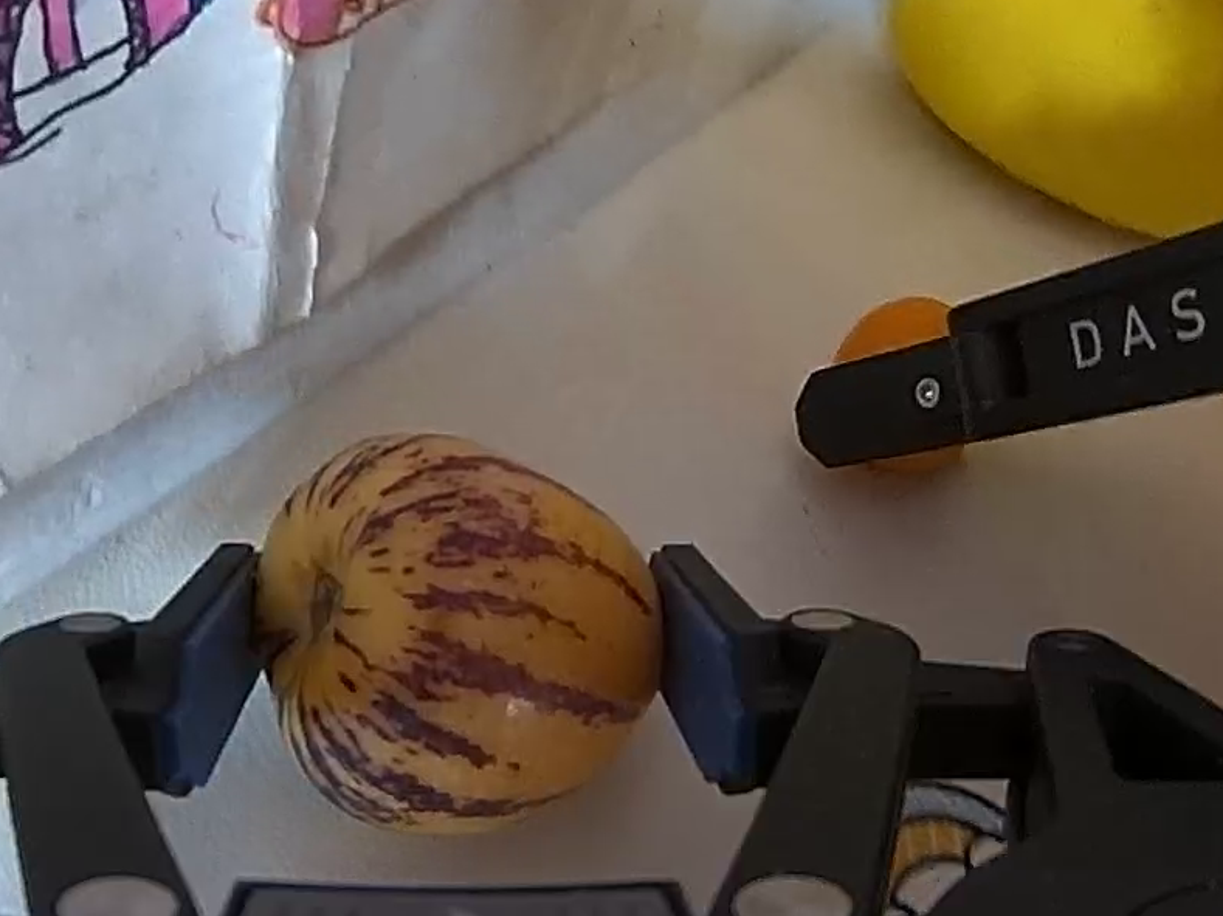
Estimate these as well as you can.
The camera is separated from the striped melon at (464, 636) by 5 in.
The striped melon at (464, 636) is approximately 2 in in width.
